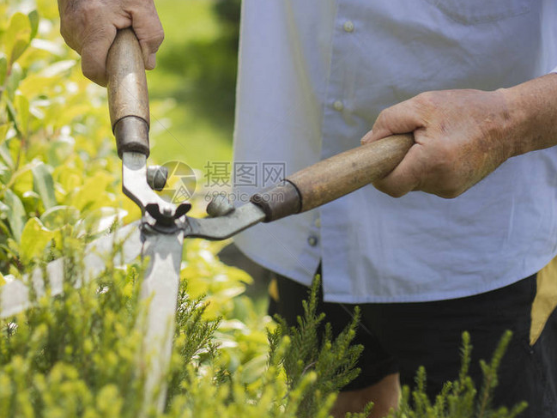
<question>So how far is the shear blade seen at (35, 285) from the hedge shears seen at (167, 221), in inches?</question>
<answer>About 5.1 inches, straight-line.</answer>
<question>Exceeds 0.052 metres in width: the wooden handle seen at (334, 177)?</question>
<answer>No</answer>
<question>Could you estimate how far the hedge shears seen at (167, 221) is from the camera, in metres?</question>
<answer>0.892 metres from the camera.</answer>
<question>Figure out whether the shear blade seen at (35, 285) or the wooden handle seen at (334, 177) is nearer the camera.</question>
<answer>The nearer one is the shear blade.</answer>
